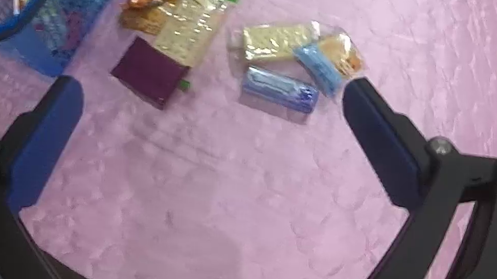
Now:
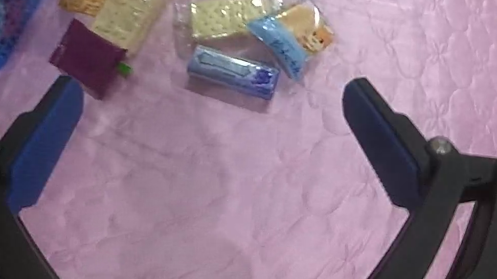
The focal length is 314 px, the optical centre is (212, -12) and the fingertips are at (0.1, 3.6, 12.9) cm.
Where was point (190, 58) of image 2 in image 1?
[243, 76]
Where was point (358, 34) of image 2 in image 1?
[380, 62]
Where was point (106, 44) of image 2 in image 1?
[169, 61]
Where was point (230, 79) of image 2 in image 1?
[278, 95]
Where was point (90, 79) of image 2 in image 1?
[151, 91]
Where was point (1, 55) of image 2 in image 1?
[60, 63]
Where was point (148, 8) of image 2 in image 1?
[206, 31]
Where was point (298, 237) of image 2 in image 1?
[329, 230]
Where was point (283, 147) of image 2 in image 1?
[319, 154]
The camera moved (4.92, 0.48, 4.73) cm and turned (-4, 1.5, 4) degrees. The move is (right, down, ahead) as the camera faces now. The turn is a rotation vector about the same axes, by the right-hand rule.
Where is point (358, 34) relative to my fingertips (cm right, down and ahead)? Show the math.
Match in image 1: (380, 62)
Lens distortion: too large to triangulate
Estimated depth ≈ 29.0 cm
Right of the camera ≈ 14.8 cm
Down from the camera ≈ 4.6 cm
Offset = (right, down, depth) - fingertips = (14.8, 4.6, 29.0) - (0.1, 3.6, 12.9) = (14.7, 1.0, 16.1) cm
Between the fingers? no
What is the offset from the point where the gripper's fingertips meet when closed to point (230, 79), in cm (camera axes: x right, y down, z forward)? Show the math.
Match in image 1: (278, 95)
Lens distortion: too large to triangulate
Estimated depth ≈ 25.4 cm
Right of the camera ≈ 1.5 cm
Down from the camera ≈ 7.6 cm
Offset = (right, down, depth) - fingertips = (1.5, 7.6, 25.4) - (0.1, 3.6, 12.9) = (1.4, 4.0, 12.5) cm
Between the fingers? no
